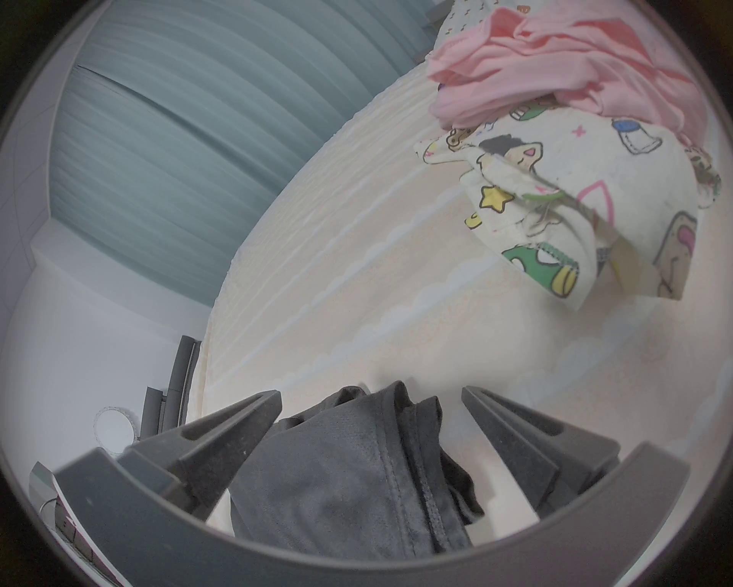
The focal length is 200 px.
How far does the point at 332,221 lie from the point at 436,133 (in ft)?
0.644

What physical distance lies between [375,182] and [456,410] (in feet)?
0.907

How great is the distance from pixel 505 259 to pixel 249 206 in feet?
5.370

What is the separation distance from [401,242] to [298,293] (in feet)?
0.535

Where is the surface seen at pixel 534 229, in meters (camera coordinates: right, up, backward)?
(0.093, 0.035, -0.086)

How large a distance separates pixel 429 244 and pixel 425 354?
0.085 metres

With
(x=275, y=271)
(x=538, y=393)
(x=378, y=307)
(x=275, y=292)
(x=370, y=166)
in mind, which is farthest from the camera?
(x=275, y=271)

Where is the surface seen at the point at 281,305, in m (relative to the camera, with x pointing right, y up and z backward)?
(-0.129, -0.017, -0.289)

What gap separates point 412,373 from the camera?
0.117 metres

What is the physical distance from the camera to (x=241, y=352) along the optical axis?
0.346 metres

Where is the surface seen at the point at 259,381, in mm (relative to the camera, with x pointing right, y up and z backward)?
(-151, -124, -247)

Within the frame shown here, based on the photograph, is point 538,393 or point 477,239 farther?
point 477,239

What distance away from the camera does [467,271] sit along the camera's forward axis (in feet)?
0.395

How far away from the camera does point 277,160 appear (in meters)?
1.078

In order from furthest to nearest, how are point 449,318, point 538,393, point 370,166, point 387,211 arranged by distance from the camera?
point 370,166, point 387,211, point 449,318, point 538,393

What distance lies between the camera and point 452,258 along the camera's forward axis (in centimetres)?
13.1

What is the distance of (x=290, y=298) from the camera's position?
0.910 feet

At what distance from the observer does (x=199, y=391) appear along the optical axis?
0.510 meters

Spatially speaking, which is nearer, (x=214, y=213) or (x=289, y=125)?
(x=289, y=125)

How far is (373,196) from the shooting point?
0.242 m

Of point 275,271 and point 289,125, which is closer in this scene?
point 275,271

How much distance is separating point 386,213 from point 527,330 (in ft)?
0.573

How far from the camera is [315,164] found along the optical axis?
65.0 centimetres
